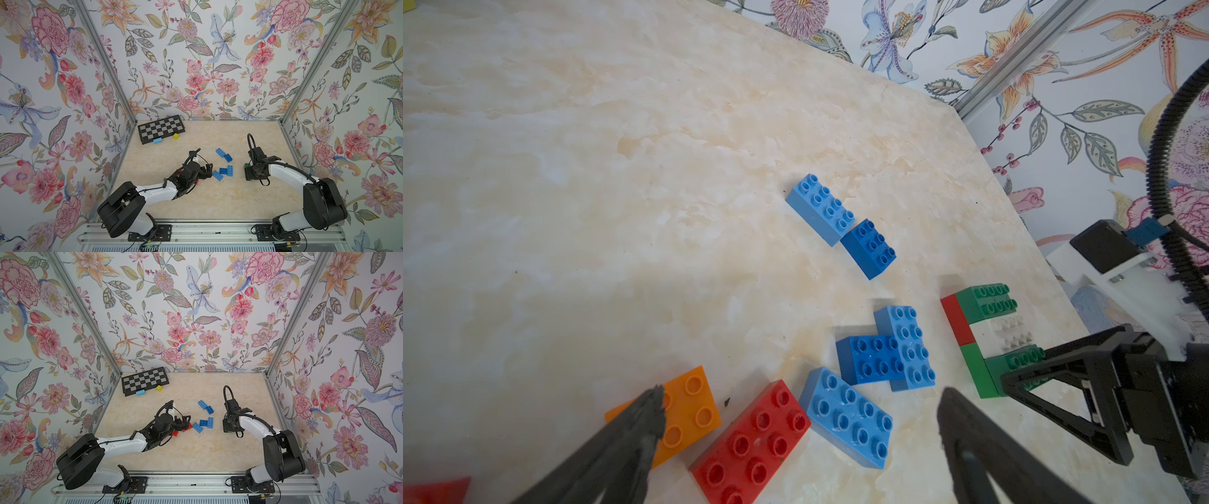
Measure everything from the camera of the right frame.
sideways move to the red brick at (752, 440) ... 0.027 m to the left
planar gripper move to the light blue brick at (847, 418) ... 0.029 m to the right, 0.085 m down
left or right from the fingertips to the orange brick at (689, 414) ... left
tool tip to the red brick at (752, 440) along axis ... 0.030 m
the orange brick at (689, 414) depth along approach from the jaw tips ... 0.031 m
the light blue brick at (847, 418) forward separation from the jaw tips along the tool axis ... 0.051 m
